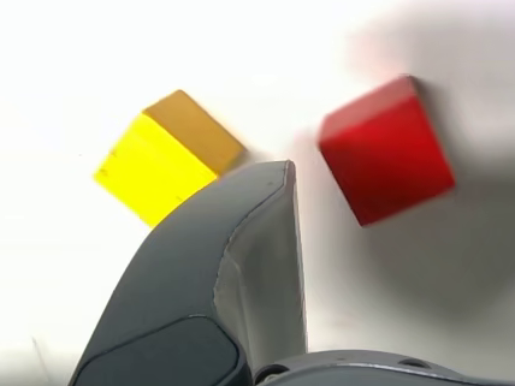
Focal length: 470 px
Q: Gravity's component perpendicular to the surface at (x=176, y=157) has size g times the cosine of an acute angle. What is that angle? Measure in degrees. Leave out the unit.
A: 3
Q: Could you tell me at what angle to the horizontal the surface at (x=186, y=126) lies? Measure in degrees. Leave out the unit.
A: 89
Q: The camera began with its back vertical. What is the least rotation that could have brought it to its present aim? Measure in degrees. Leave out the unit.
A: 63
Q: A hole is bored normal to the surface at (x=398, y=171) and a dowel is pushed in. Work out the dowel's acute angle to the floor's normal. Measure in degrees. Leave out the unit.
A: 3
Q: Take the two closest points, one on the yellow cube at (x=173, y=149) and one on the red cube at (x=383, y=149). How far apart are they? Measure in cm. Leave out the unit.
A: 3.9
